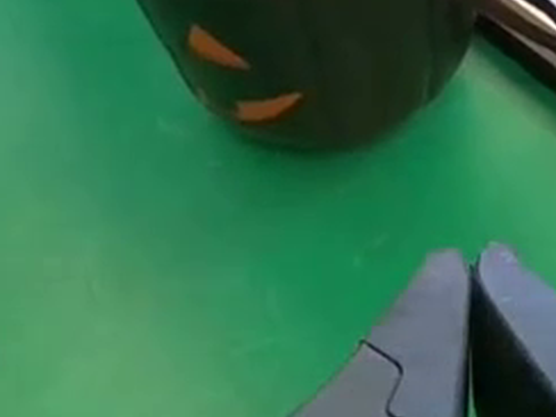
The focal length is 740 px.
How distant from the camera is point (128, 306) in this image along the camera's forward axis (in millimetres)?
348

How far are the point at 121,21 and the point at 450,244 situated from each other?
241 mm

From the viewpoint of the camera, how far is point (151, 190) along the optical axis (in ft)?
1.242

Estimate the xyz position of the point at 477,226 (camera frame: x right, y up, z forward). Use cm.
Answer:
(9.2, -0.9, 33.3)

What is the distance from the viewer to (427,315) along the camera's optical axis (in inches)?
3.18

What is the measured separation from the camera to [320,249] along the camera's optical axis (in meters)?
0.344

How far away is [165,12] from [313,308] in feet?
0.454

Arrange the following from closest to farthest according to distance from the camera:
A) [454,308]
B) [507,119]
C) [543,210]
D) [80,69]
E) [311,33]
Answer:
[454,308], [311,33], [543,210], [507,119], [80,69]

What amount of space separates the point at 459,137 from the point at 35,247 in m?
0.210

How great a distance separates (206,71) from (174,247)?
87 mm

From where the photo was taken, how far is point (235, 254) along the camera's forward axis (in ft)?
1.151

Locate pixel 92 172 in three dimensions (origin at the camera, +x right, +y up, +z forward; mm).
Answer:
(-91, 19, 391)

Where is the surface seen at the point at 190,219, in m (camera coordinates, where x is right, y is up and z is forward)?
(-0.040, -0.005, 0.365)

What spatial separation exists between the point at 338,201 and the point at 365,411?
0.964ft

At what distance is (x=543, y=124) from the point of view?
1.160 ft

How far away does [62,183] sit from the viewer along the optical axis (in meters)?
0.391

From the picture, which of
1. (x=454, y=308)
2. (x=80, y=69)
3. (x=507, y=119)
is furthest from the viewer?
(x=80, y=69)

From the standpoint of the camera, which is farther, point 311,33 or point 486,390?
point 311,33

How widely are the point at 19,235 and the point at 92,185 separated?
0.040 metres

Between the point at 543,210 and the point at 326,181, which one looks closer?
the point at 543,210

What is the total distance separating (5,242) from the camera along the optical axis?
14.90 inches

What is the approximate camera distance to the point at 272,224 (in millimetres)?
355
